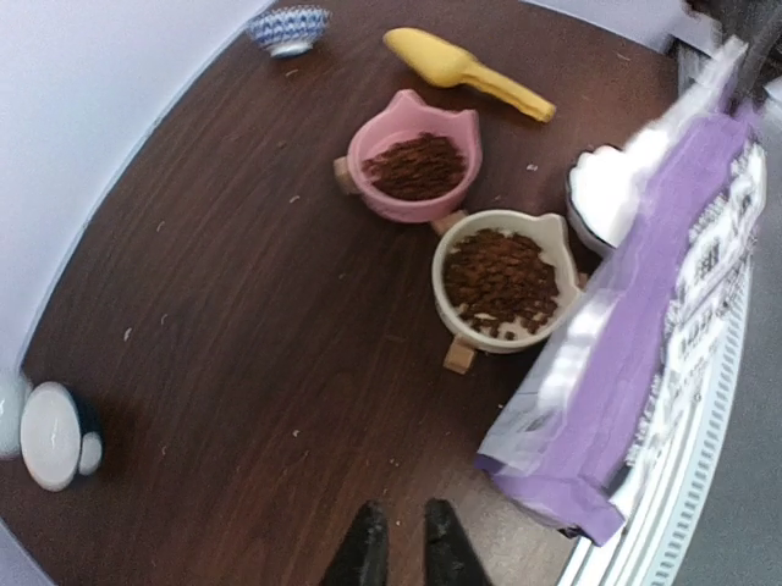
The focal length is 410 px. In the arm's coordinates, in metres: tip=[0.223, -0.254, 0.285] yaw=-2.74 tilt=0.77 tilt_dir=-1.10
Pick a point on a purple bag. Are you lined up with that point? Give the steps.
Purple bag: at (584, 427)
Spot straight below the gripper: (424, 467)
Offset right in the picture ≈ 0.052 m
Offset up in the picture ≈ 0.022 m
Picture right, in the arm's axes = (cos(yaw), sin(yaw)) = (cos(-2.74), sin(-2.74)) = (-0.920, -0.391)
Picture up, in the arm's axes = (-sin(yaw), cos(yaw)) = (0.391, -0.920)
Move = offset right × picture right + offset up × picture up = 0.052 × (-0.920, -0.391) + 0.022 × (0.391, -0.920) = (-0.039, -0.041) m
Goal = tip + move = (0.223, -0.254) + (-0.039, -0.041) = (0.184, -0.295) m
Length of the move = √((-0.039)² + (-0.041)²) = 0.057 m
Lined up (within 0.02 m)? 0.057 ≥ 0.02, so no
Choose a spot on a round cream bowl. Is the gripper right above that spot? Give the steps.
Round cream bowl: at (546, 228)
Spot straight below the gripper: (424, 467)
Offset right in the picture ≈ 0.112 m
Offset up in the picture ≈ 0.203 m
Picture right, in the arm's axes = (cos(yaw), sin(yaw)) = (cos(-2.74), sin(-2.74)) = (-0.920, -0.391)
Picture up, in the arm's axes = (-sin(yaw), cos(yaw)) = (0.391, -0.920)
Move = offset right × picture right + offset up × picture up = 0.112 × (-0.920, -0.391) + 0.203 × (0.391, -0.920) = (-0.024, -0.231) m
Goal = tip + move = (0.223, -0.254) + (-0.024, -0.231) = (0.199, -0.485) m
Length of the move = √((-0.024)² + (-0.231)²) = 0.232 m
Lined up (within 0.02 m)? 0.232 ≥ 0.02, so no
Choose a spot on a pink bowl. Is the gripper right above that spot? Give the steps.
Pink bowl: at (408, 116)
Spot straight below the gripper: (424, 467)
Offset right in the picture ≈ -0.012 m
Offset up in the picture ≈ 0.345 m
Picture right, in the arm's axes = (cos(yaw), sin(yaw)) = (cos(-2.74), sin(-2.74)) = (-0.920, -0.391)
Picture up, in the arm's axes = (-sin(yaw), cos(yaw)) = (0.391, -0.920)
Move = offset right × picture right + offset up × picture up = -0.012 × (-0.920, -0.391) + 0.345 × (0.391, -0.920) = (0.146, -0.313) m
Goal = tip + move = (0.223, -0.254) + (0.146, -0.313) = (0.369, -0.567) m
Length of the move = √(0.146² + (-0.313)²) = 0.345 m
Lined up (within 0.02 m)? 0.345 ≥ 0.02, so no
